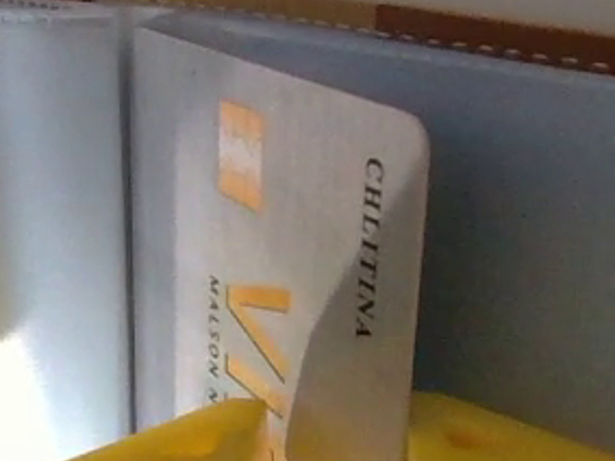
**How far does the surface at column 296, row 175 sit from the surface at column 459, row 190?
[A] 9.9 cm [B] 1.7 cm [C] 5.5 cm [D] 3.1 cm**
[B] 1.7 cm

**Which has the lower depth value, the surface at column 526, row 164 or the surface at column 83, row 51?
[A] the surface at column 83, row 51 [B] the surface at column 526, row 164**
[B] the surface at column 526, row 164

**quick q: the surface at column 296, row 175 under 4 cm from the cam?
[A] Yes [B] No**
[B] No

